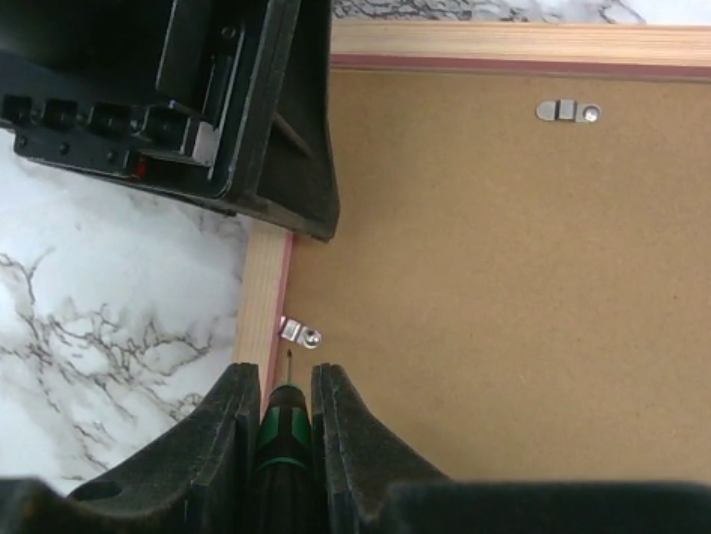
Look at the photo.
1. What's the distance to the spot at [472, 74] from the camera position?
0.243 m from the camera.
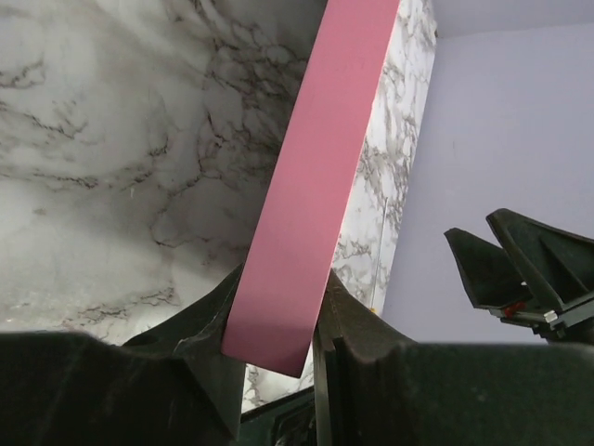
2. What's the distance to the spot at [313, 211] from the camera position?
0.103 m from the camera.
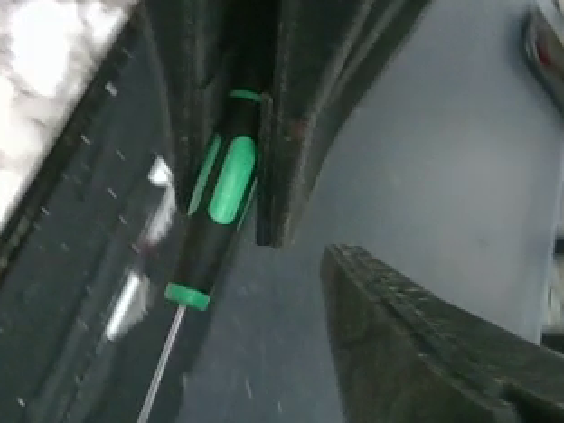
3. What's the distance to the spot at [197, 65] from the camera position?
0.151 m from the camera.
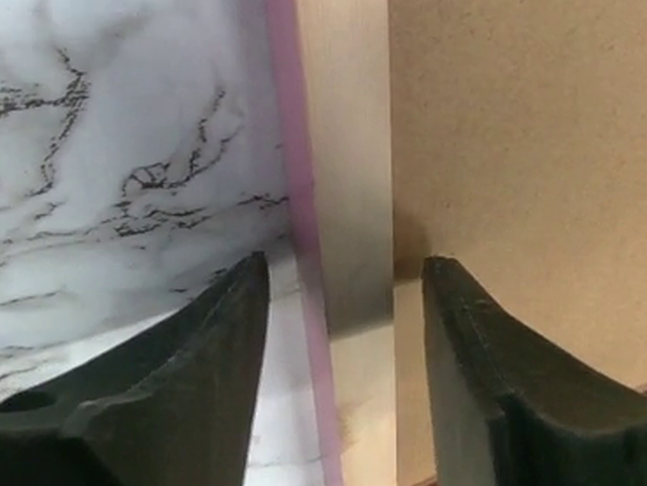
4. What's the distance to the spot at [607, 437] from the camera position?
0.041 m from the camera.
